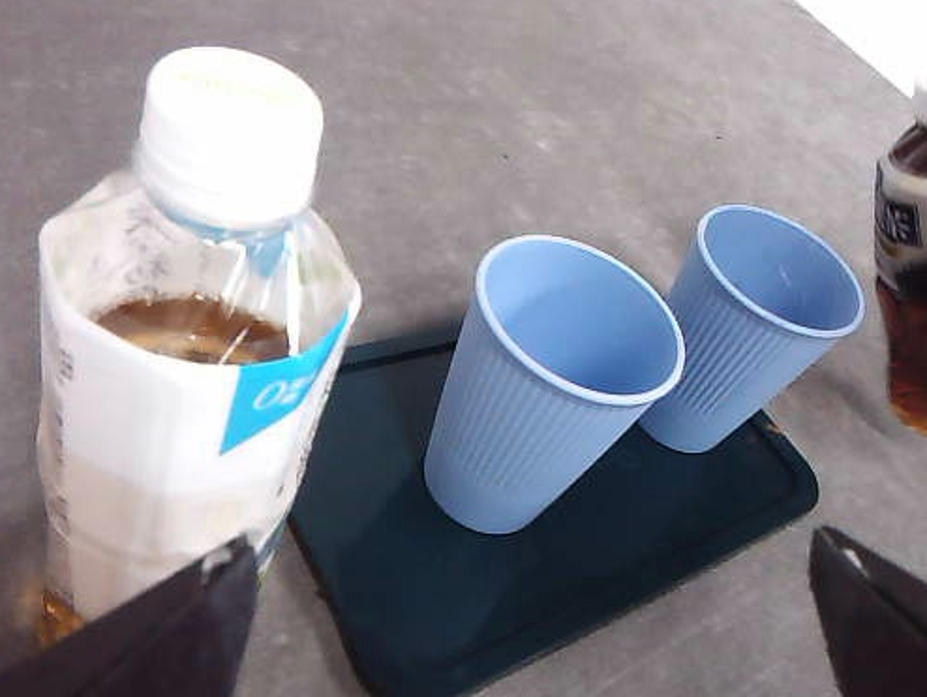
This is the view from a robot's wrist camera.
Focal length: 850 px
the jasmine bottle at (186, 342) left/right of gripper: Left.
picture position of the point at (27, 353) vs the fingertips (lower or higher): Higher.
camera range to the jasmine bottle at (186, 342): 16 centimeters.
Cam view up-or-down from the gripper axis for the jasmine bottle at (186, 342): Up.
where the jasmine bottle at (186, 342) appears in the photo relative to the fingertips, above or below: Above.
